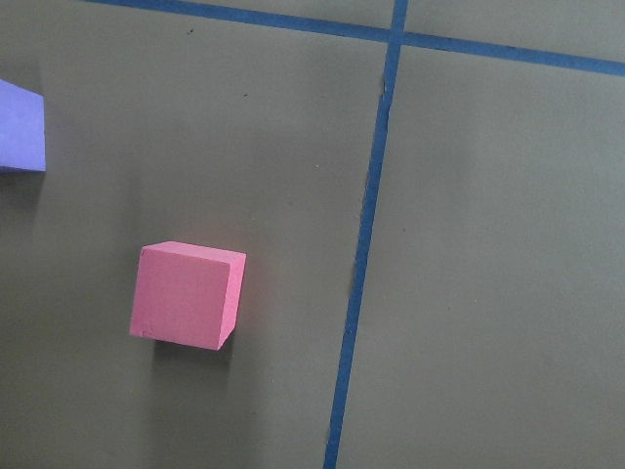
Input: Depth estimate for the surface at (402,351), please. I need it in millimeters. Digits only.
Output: 361
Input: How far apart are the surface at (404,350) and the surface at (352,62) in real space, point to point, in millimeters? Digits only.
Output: 231
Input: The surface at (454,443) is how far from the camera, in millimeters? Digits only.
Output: 364
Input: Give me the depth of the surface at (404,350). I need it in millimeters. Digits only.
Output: 361
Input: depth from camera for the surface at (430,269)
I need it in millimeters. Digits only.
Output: 358
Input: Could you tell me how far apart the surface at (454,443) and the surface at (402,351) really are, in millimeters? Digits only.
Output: 86
